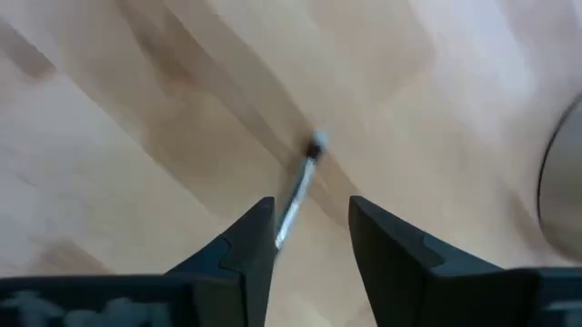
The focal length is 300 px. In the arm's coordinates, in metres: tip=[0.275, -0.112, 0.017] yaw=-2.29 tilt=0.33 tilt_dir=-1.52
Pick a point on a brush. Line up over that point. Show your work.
Brush: at (298, 185)
Where the gripper would land: (295, 191)
Offset right in the picture: about 0.002 m
Offset up in the picture: about 0.003 m
Picture right, in the arm's axes = (cos(yaw), sin(yaw)) = (cos(-2.29), sin(-2.29)) = (-0.659, -0.752)
Picture up, in the arm's axes = (-sin(yaw), cos(yaw)) = (0.752, -0.659)
Move = offset right * picture right + offset up * picture up = 0.002 * (-0.659, -0.752) + 0.003 * (0.752, -0.659) = (0.001, -0.003) m
Target = tip + move = (0.275, -0.112) + (0.001, -0.003) = (0.276, -0.115) m
Distance to move = sqrt(0.001^2 + (-0.003)^2) = 0.003 m
Lined up before the move (within 0.02 m)? 0.003 < 0.02, so yes
